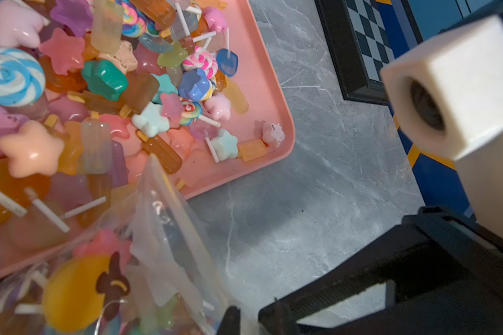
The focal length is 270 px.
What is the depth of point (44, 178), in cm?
12.9
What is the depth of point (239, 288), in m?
0.202
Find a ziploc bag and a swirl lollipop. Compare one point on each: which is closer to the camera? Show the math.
Ziploc bag: at (92, 332), depth ≈ 10.3 cm
Swirl lollipop: at (9, 77), depth ≈ 12.7 cm
Depths: 10.3 < 12.7
Closer to the camera: ziploc bag
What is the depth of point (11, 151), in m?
0.115
